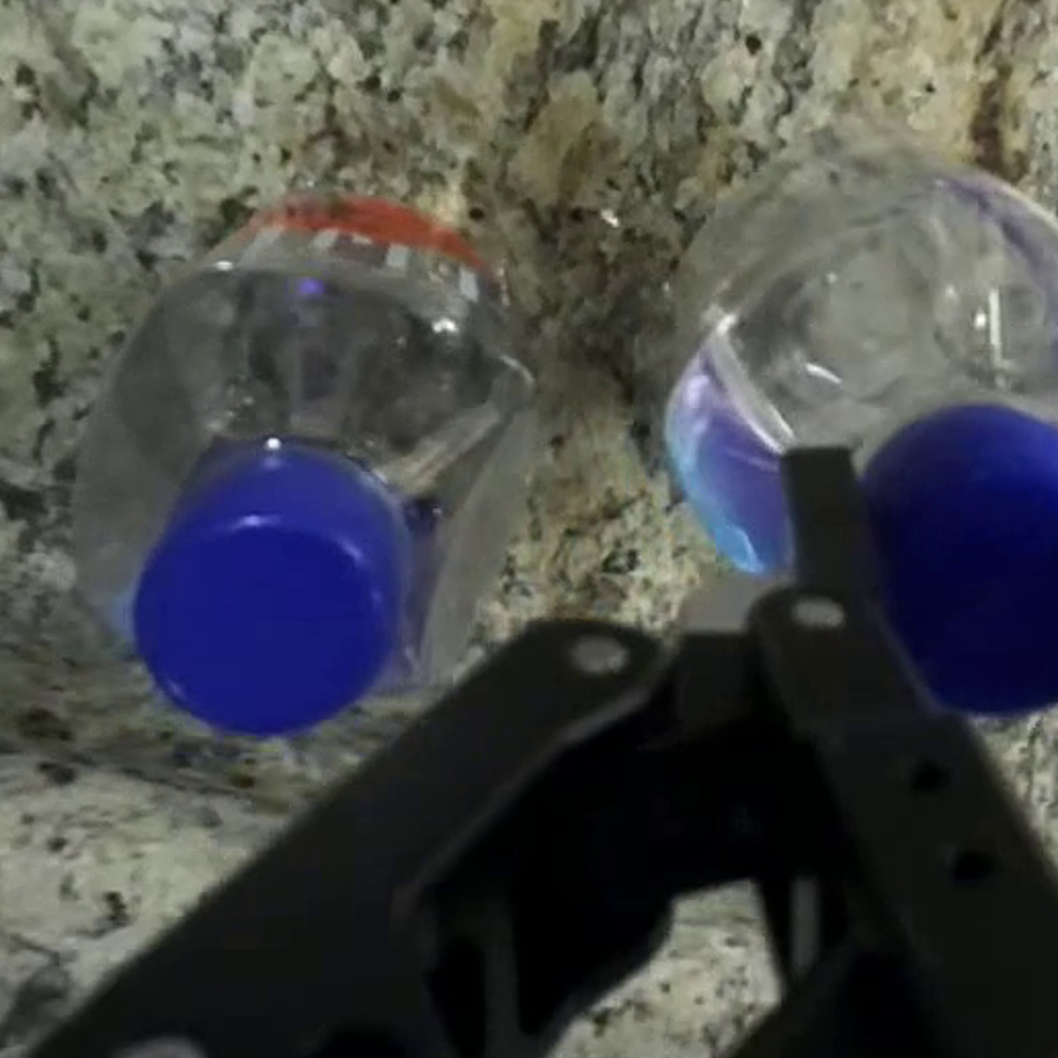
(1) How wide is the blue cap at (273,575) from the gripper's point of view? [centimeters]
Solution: I'd put it at 2.9 centimeters.
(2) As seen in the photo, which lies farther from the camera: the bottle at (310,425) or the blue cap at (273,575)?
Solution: The bottle is the more distant one.
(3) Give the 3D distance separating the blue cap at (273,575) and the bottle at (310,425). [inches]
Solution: It comes to 1.5 inches.
